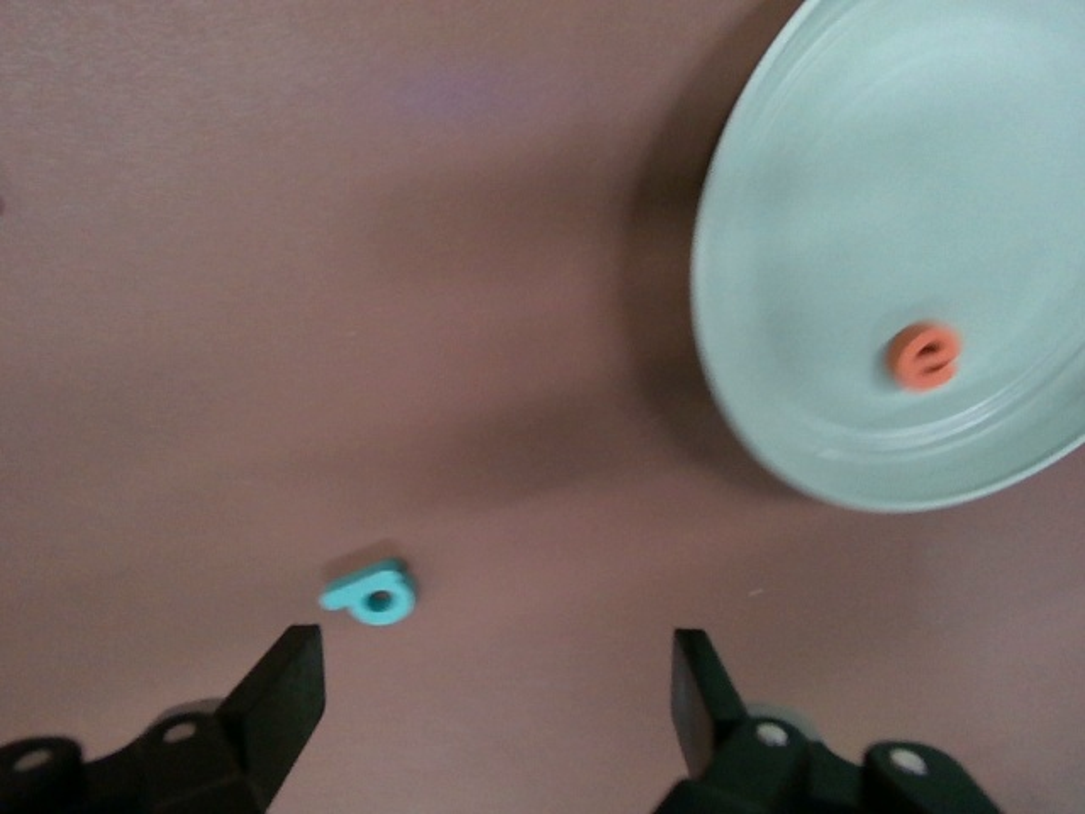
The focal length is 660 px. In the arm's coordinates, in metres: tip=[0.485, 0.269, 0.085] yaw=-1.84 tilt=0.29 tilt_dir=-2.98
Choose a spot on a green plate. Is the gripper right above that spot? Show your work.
Green plate: pixel (880, 256)
Where the gripper would land: (484, 478)
Error right in the picture ≈ 0.142 m
Error up in the picture ≈ 0.080 m
Picture right, in the arm's axes = (cos(yaw), sin(yaw)) = (cos(-1.84), sin(-1.84)) = (-0.266, -0.964)
Picture up, in the arm's axes = (-sin(yaw), cos(yaw)) = (0.964, -0.266)
Move = error right · picture right + error up · picture up = 0.142 · (-0.266, -0.964) + 0.080 · (0.964, -0.266) = (0.039, -0.158) m
Target = tip + move = (0.485, 0.269) + (0.039, -0.158) = (0.524, 0.111) m
Length of the move = √(0.039² + (-0.158)²) = 0.163 m
Lined up (within 0.02 m)? 0.163 ≥ 0.02, so no
